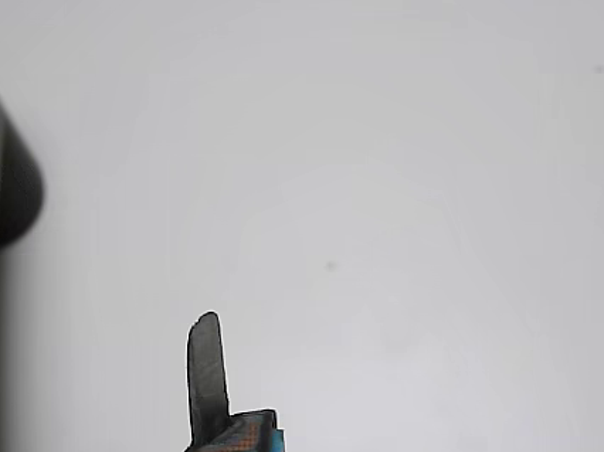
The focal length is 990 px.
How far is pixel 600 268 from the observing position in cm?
30.3

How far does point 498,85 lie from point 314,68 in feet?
0.22

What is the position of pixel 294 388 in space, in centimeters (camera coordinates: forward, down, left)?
(29.6, 4.9, 0.3)

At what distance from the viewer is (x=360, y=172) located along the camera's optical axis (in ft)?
1.08

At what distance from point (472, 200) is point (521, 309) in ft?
0.14

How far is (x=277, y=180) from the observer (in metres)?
0.33

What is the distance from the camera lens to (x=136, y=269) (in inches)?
12.59

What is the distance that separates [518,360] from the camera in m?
0.29

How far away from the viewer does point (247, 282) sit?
31.4cm

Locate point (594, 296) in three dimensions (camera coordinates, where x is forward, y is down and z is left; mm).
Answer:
(299, 22, -92)

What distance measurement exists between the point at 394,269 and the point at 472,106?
0.07 metres

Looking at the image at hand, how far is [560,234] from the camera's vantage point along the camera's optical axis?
31.0 cm

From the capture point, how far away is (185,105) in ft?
1.14

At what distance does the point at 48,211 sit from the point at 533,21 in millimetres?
190

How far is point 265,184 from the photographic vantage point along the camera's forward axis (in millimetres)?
330

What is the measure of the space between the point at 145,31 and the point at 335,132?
0.09 m

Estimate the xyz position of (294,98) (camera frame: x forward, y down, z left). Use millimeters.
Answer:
(345, -45, 3)

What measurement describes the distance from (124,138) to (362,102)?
86mm
